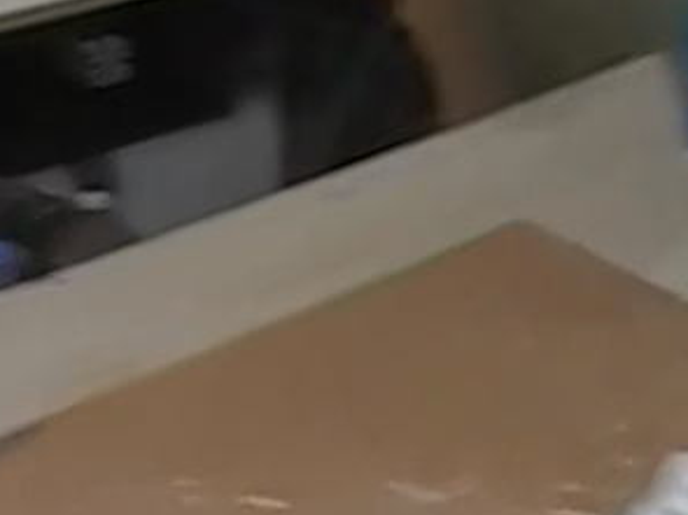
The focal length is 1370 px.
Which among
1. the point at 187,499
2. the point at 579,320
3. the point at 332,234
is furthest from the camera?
the point at 332,234

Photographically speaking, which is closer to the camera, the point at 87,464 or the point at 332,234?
the point at 87,464

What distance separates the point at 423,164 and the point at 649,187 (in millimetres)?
149

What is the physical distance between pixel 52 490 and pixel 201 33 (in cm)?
99.2

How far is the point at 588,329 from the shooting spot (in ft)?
2.409

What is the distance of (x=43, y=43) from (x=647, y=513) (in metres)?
0.977

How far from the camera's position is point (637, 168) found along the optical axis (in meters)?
0.923

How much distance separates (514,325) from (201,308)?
6.54 inches

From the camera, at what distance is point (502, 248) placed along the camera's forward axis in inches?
30.47

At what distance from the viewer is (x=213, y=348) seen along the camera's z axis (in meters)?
0.708

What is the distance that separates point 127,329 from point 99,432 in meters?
0.082

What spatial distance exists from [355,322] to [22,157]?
96.5 cm

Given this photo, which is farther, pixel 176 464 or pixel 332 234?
pixel 332 234

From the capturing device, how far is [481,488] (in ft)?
2.017

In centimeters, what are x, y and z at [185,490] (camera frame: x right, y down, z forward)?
(-6.9, 10.2, 60.0)

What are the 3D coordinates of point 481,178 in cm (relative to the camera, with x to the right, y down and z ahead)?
(8.7, -5.1, 88.2)

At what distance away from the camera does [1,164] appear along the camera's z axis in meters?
1.594

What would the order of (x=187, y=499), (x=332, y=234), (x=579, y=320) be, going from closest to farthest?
(x=187, y=499), (x=579, y=320), (x=332, y=234)

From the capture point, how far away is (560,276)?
2.461ft

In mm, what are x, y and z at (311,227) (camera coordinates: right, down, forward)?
(-19, -18, 815)

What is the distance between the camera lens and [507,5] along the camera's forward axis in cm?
162.7

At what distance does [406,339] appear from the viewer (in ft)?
2.398
